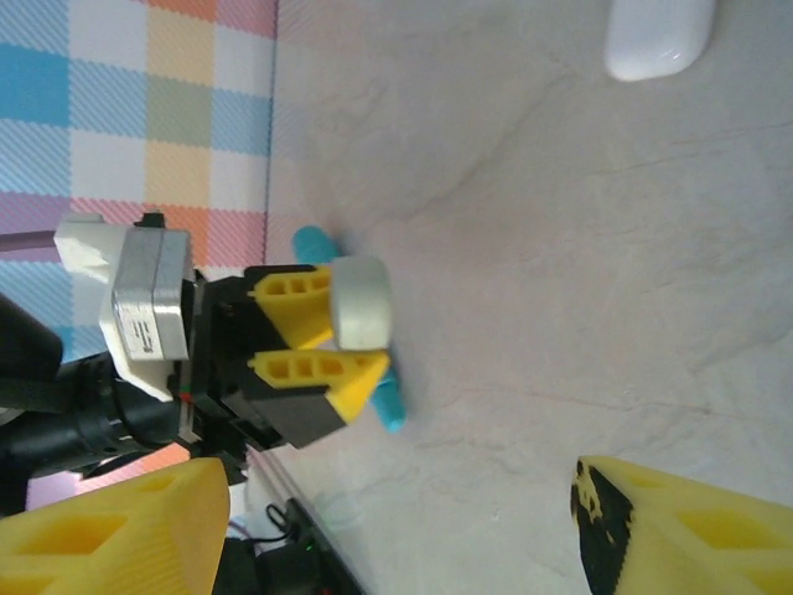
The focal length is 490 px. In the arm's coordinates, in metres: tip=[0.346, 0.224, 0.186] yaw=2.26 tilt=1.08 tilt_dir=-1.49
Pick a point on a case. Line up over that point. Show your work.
Case: pixel (359, 300)
Going straight down, the gripper lands at: (776, 403)
Offset right in the image ~ -0.112 m
Offset up in the image ~ 0.045 m
Image right, in the arm's axes = (cos(yaw), sin(yaw)) = (cos(2.26), sin(2.26)) = (-0.636, 0.772)
Image up, in the arm's axes = (-sin(yaw), cos(yaw)) = (-0.772, -0.636)
Move = offset right * image right + offset up * image up = -0.112 * (-0.636, 0.772) + 0.045 * (-0.772, -0.636) = (0.036, -0.115) m
Target = tip + move = (0.346, 0.224) + (0.036, -0.115) = (0.382, 0.109) m
Length of the move = sqrt(0.036**2 + (-0.115)**2) = 0.121 m
Lined up before moving (within 0.02 m)? 0.121 >= 0.02, so no
